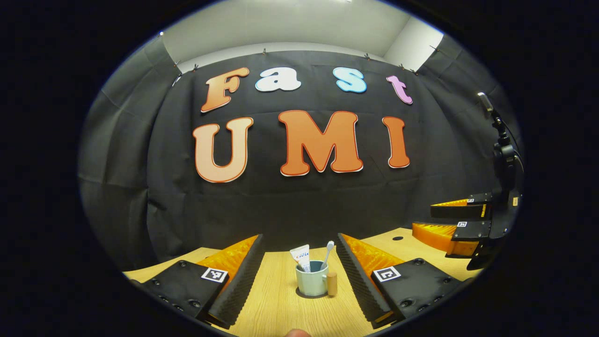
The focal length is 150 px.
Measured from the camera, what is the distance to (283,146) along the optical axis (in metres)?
0.588

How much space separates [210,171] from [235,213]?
222mm

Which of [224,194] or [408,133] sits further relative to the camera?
[408,133]

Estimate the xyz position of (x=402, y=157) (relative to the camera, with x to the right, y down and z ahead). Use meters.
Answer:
(0.555, -0.092, 0.666)

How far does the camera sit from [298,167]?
58.8cm

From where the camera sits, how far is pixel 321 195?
595mm

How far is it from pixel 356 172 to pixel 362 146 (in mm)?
144

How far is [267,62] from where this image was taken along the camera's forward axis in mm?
626

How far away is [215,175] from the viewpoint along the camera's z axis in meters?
0.540

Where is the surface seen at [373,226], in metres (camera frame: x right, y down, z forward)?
(0.354, 0.297, 0.616)

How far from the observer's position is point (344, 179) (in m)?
0.614

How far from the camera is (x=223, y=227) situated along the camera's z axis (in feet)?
1.728

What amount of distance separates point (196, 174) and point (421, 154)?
1.212 m

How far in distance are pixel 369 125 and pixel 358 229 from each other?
1.874ft

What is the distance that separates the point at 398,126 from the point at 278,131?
670 millimetres

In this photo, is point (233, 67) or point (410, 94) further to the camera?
point (410, 94)

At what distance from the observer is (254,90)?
598mm

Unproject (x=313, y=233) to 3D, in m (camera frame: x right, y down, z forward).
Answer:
(0.056, 0.290, 0.579)

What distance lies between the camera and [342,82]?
64.8cm

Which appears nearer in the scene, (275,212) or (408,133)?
(275,212)

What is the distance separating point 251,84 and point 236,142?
0.367 meters
